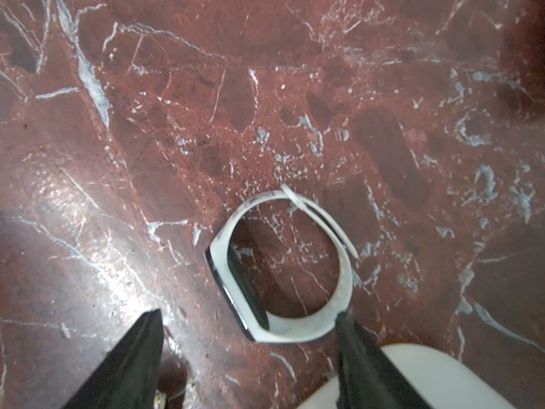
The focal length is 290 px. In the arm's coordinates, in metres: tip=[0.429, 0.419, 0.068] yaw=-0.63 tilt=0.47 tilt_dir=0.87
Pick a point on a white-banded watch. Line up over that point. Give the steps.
White-banded watch: pixel (234, 291)
Where the gripper would land: (242, 286)
Offset right in the picture ≈ -0.003 m
Offset up in the picture ≈ -0.002 m
Picture right, in the arm's axes = (cos(yaw), sin(yaw)) = (cos(-0.63), sin(-0.63)) = (0.808, -0.589)
Picture up, in the arm's axes = (-sin(yaw), cos(yaw)) = (0.589, 0.808)
Move = offset right × picture right + offset up × picture up = -0.003 × (0.808, -0.589) + (-0.002) × (0.589, 0.808) = (-0.004, 0.000) m
New position = tip + move = (0.429, 0.419) + (-0.004, 0.000) = (0.425, 0.419) m
Distance to move = √((-0.004)² + 0.000²) = 0.004 m
Already lined up (within 0.02 m)? 0.004 < 0.02, so yes
